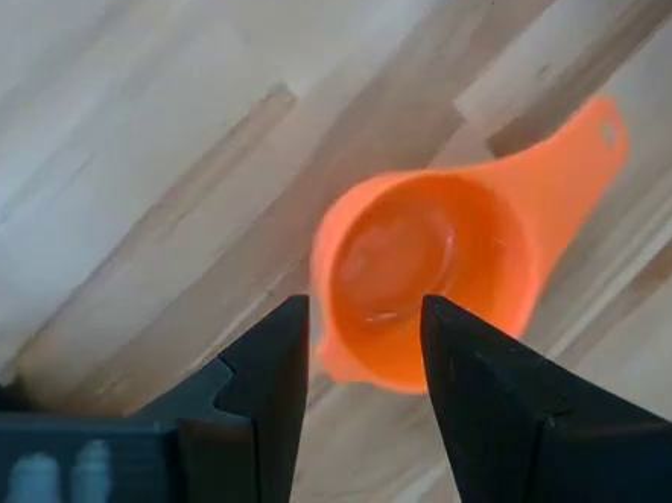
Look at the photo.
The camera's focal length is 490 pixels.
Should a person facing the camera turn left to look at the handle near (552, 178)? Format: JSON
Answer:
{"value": "yes"}
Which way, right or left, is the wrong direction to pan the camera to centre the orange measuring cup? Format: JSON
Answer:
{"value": "left"}
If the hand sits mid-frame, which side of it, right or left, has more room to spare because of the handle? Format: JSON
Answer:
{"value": "left"}
